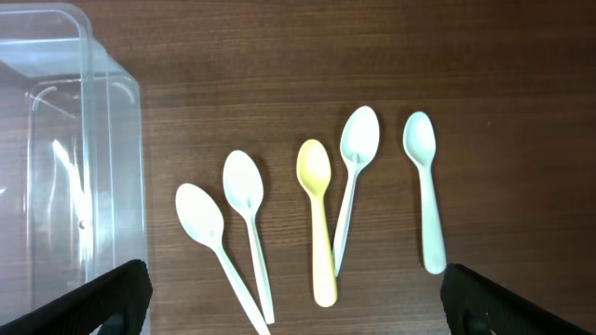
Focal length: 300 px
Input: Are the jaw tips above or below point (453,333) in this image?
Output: above
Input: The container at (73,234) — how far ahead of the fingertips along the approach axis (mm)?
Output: 160 mm
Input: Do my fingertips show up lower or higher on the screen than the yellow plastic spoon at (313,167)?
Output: lower
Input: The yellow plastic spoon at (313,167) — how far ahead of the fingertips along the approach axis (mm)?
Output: 196 mm
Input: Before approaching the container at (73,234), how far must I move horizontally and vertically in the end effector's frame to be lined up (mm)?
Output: 213 mm left / 106 mm down
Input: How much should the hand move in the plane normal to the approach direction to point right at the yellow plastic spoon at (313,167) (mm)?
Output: 16 mm right / 52 mm down
